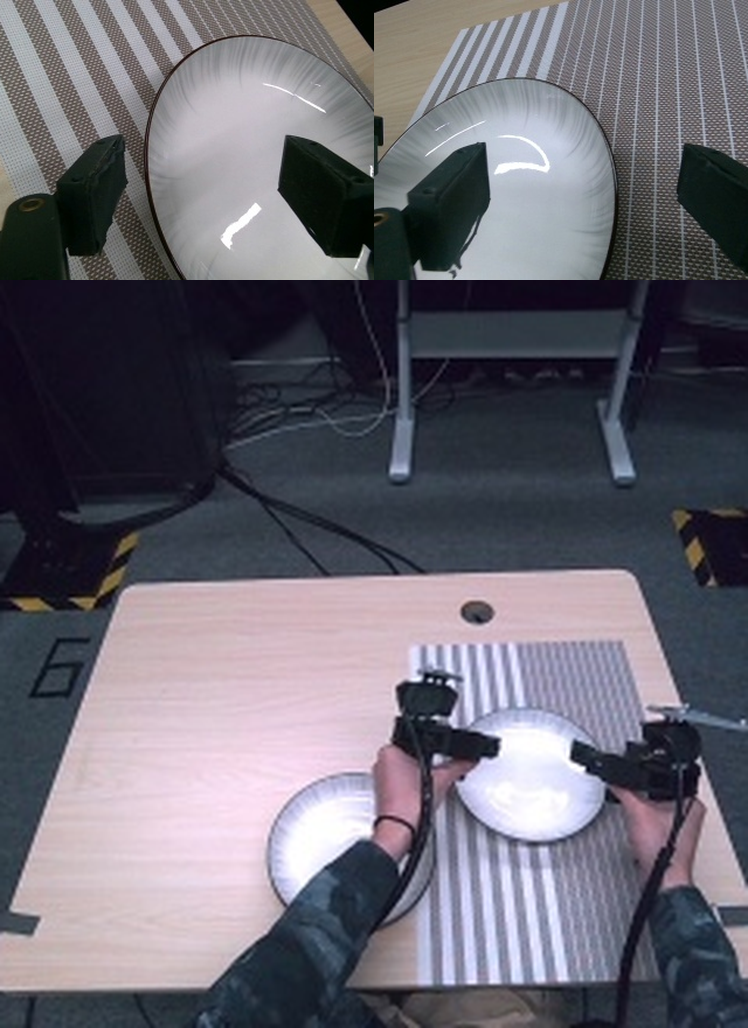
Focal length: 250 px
How far off is the plate located at (261, 145) from whoever took this picture? Answer in a sentence. -> From the lens, the plate located at (261, 145) is about 18.3cm away.
Would you say point (8, 130) sits under 20cm away from the camera? Yes or no? -> Yes
Camera-to-point (339, 74) range? Answer in a sentence. -> The scene depth at point (339, 74) is 18.9cm.
which one closer to camera, point (130, 242) or point (123, 78)? Answer in a sentence. -> Point (130, 242) and point (123, 78) differ in depth, and the closer of them is point (130, 242).
